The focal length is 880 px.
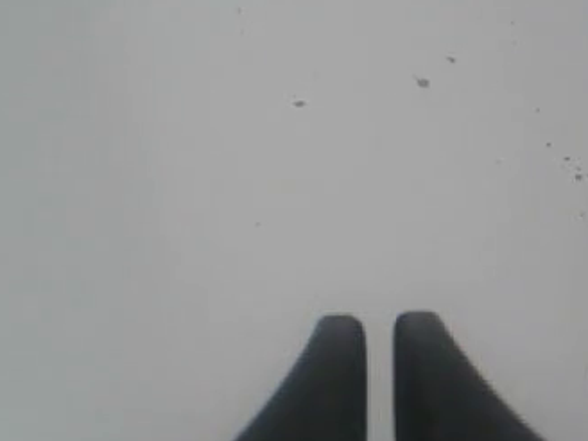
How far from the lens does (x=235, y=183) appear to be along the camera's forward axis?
0.669m

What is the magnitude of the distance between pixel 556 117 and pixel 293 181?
0.655 ft

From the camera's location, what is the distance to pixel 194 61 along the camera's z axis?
0.660 meters

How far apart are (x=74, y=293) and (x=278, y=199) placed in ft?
0.575

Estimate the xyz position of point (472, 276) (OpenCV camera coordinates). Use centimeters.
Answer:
(13.2, 4.2, 64.8)

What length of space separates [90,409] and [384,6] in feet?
1.258

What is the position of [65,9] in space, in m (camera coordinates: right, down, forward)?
(-0.169, -0.157, 0.670)

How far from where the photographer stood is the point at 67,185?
691 millimetres

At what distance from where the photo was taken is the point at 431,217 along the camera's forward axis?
0.648 m

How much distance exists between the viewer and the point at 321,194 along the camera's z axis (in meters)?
0.660

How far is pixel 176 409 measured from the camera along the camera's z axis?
2.310 feet

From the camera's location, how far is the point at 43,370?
71.8 centimetres

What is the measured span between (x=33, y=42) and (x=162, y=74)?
100mm

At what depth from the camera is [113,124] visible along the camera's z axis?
0.677m

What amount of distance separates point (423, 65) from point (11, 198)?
1.080 feet

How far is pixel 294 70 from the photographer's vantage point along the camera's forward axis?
0.649m

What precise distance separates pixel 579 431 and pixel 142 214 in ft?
1.198

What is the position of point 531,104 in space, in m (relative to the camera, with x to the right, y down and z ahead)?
(0.172, -0.083, 0.622)
